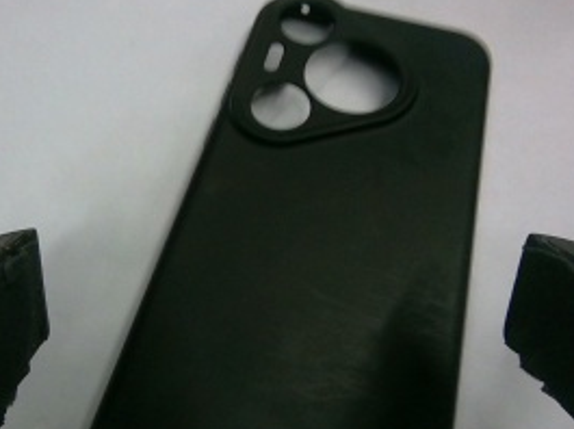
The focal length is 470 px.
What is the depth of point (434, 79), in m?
0.142
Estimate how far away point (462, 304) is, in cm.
11.4
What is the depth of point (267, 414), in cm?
10.2
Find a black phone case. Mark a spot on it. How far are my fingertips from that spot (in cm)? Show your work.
Where the fingertips would meet: pixel (275, 259), depth ~ 11.2 cm
Black phone case: pixel (280, 388), depth ~ 10.4 cm
Ahead = object depth - fingertip depth = 10.4 - 11.2 = -0.8 cm
Right of the fingertips ~ 0.1 cm
Down from the fingertips ~ 2.8 cm
Straight-line distance = sqrt(ahead**2 + right**2 + down**2) = sqrt((-0.8)**2 + 0.1**2 + 2.8**2) = 2.9 cm
